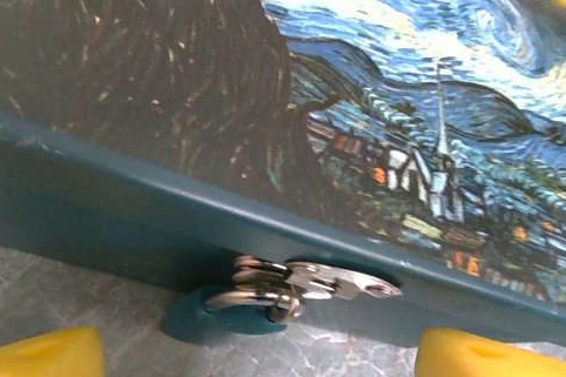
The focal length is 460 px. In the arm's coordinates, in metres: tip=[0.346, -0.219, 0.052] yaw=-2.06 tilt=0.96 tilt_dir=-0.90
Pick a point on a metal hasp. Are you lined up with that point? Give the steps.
Metal hasp: pixel (281, 288)
Spot straight below the gripper: (188, 356)
Offset right in the image ≈ 0.000 m
Offset up in the image ≈ 0.011 m
Image right, in the arm's axes = (cos(yaw), sin(yaw)) = (cos(-2.06), sin(-2.06)) = (-0.470, -0.883)
Image up, in the arm's axes = (-sin(yaw), cos(yaw)) = (0.883, -0.470)
Move = offset right * image right + offset up * image up = 0.000 * (-0.470, -0.883) + 0.011 * (0.883, -0.470) = (0.010, -0.005) m
Target = tip + move = (0.346, -0.219) + (0.010, -0.005) = (0.356, -0.224) m
Length of the move = sqrt(0.010^2 + (-0.005)^2) = 0.011 m
Lined up (within 0.02 m)? 0.011 < 0.02, so yes
